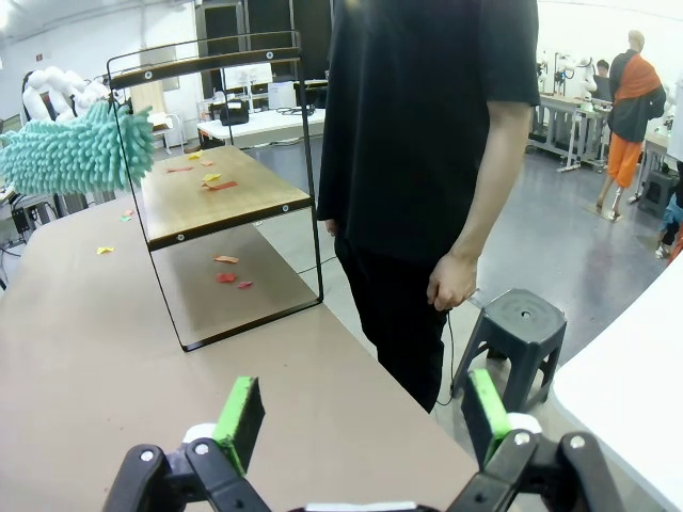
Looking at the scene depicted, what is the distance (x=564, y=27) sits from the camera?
12.953 feet

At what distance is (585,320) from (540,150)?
11.336ft

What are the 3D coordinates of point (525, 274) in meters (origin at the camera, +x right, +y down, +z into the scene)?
(1.059, 0.039, 2.046)

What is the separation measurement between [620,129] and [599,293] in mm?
1410

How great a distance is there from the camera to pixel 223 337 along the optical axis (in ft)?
1.61

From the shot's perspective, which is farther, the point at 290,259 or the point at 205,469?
the point at 290,259

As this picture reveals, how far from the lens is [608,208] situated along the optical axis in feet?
9.15

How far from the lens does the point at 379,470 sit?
0.32m

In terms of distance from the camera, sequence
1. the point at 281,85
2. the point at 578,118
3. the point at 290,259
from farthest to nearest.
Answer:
the point at 281,85, the point at 578,118, the point at 290,259

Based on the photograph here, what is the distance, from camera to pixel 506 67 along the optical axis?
1.382 ft

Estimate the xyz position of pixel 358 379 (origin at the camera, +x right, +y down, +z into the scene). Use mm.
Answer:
(18, 127, 424)

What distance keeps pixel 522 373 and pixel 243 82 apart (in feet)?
16.42

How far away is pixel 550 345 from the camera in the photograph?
107.7cm

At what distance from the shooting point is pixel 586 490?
2.61 inches

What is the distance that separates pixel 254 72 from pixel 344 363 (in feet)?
17.25

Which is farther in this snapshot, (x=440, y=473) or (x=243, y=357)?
(x=243, y=357)

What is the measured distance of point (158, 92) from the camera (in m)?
2.01

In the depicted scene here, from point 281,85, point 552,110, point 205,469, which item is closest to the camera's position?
point 205,469

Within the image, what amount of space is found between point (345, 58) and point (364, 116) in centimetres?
13.4

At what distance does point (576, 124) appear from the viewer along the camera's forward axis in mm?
3656

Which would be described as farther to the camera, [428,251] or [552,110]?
[552,110]

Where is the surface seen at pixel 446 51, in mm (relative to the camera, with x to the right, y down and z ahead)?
(141, -293, 449)

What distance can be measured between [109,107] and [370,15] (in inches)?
15.55
